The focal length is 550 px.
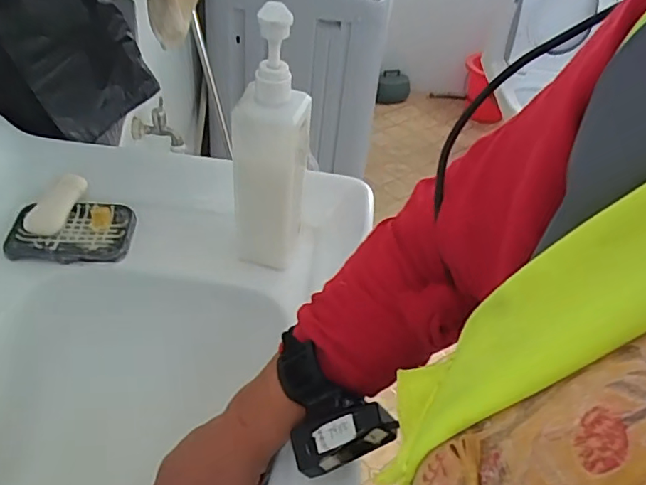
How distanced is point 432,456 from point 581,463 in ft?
0.252

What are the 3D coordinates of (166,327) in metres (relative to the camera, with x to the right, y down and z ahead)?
(-0.158, 0.086, 0.542)

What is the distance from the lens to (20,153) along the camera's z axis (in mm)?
617

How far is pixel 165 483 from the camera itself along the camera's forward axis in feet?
1.367

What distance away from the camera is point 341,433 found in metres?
0.359

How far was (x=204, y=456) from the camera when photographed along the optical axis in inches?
15.95

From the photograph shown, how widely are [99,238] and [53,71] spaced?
0.210 m

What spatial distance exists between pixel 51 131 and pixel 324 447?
51.8 cm

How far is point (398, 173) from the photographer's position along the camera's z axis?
227.2 cm

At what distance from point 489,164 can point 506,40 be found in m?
2.426

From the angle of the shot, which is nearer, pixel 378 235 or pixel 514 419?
pixel 514 419

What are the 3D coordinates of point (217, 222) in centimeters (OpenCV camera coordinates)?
(-12.3, -2.2, 63.4)

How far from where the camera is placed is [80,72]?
26.51 inches

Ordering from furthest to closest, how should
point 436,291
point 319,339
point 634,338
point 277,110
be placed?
1. point 277,110
2. point 319,339
3. point 436,291
4. point 634,338

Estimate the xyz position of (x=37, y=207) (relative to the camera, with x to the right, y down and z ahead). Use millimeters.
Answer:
(-314, -38, 599)

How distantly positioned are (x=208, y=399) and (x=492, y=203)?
0.390 meters

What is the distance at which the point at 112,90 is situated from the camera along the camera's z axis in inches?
28.10

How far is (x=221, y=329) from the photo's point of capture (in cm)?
55.0

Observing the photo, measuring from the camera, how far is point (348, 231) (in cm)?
61.0

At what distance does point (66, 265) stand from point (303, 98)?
29.4 centimetres

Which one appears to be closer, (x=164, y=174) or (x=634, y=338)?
(x=634, y=338)

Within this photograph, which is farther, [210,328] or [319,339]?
[210,328]

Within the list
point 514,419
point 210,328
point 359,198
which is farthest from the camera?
point 359,198
